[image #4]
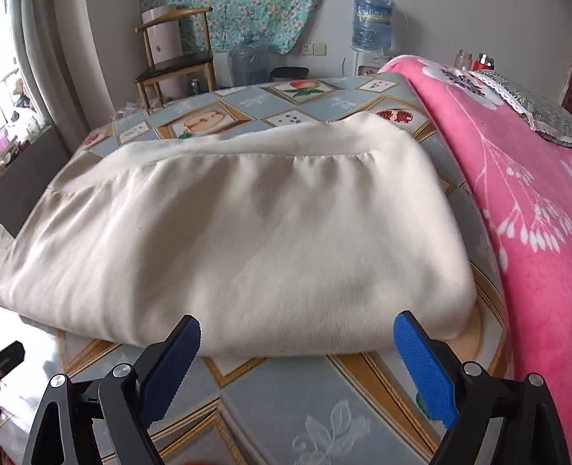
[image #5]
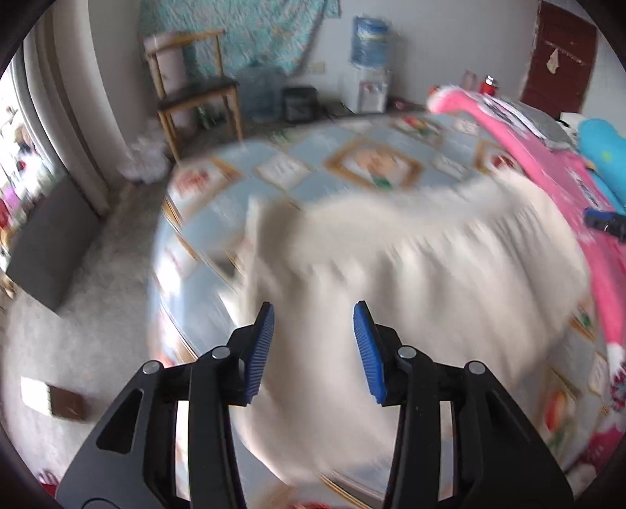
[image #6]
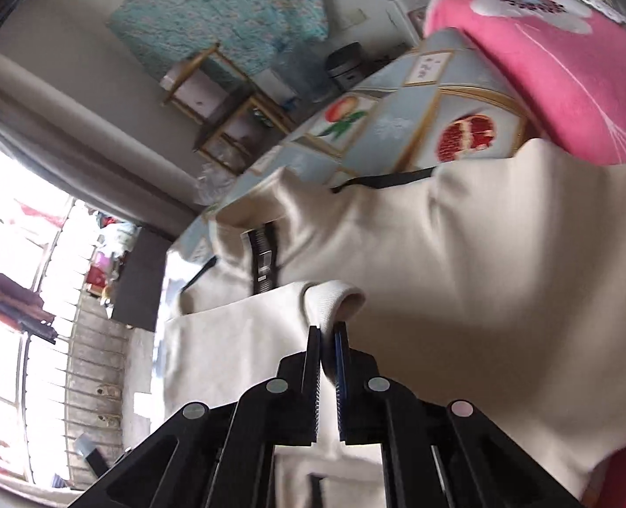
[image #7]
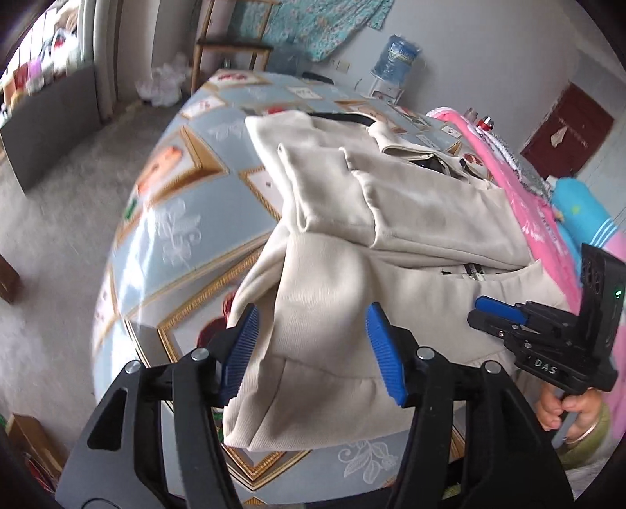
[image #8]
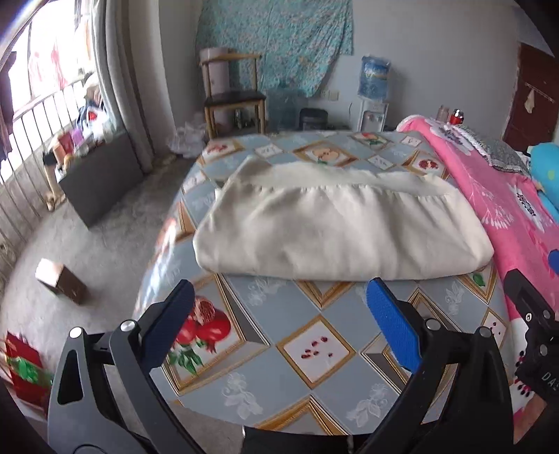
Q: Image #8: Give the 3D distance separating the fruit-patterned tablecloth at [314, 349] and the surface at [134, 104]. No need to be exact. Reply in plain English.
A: Best guess: 1.72 m.
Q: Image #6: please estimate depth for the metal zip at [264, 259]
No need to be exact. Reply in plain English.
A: It's about 0.30 m away.
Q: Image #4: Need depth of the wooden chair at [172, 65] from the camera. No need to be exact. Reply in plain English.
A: Looks like 1.03 m.
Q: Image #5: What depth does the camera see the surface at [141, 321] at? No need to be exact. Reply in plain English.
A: About 0.66 m.
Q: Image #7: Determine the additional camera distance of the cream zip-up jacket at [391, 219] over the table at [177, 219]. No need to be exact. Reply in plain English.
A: 0.05 m behind.
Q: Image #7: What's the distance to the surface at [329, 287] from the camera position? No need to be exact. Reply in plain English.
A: That's 0.15 m.
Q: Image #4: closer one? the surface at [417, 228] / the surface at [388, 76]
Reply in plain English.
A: I'd say the surface at [417, 228].
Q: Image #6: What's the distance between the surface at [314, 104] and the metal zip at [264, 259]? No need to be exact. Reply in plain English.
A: ~1.47 m
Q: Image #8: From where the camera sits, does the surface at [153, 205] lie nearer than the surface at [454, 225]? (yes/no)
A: no
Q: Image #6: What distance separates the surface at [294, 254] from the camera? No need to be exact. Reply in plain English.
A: About 0.29 m from the camera.
